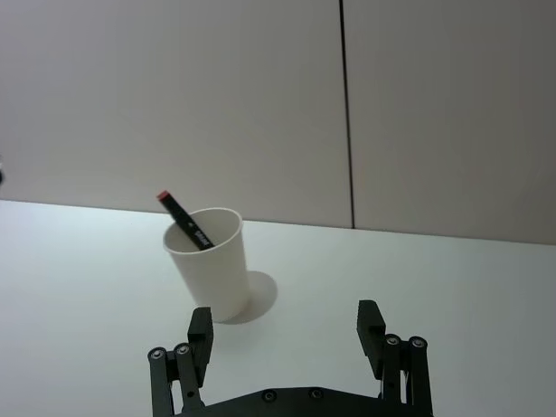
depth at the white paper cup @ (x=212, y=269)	36.7 cm.
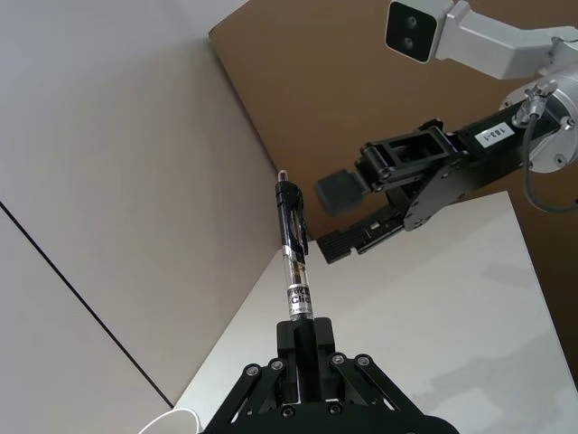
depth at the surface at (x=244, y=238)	77.1 cm.
